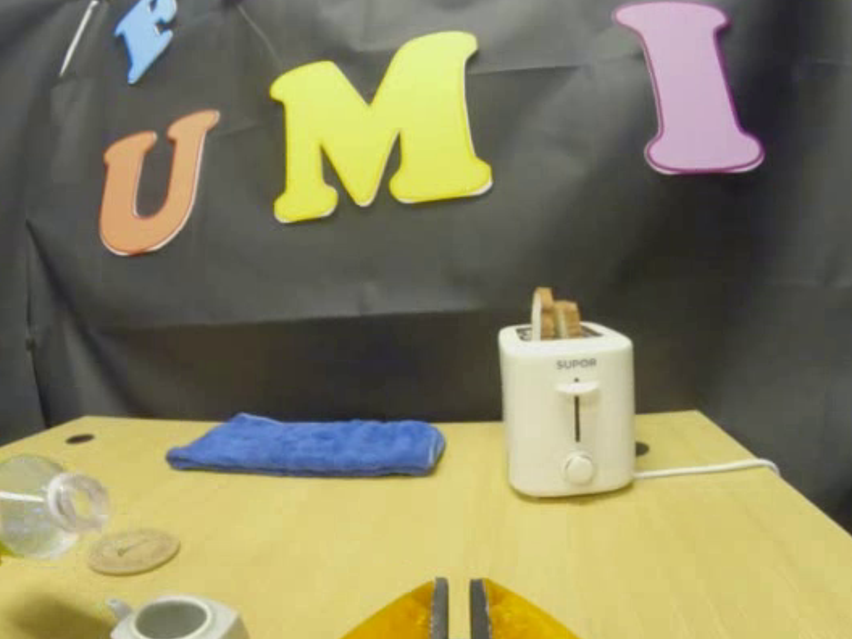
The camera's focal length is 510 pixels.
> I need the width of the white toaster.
4.9in
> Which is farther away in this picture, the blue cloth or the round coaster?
the blue cloth
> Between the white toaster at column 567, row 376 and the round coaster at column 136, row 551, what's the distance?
17.2in
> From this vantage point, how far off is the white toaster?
17.9in
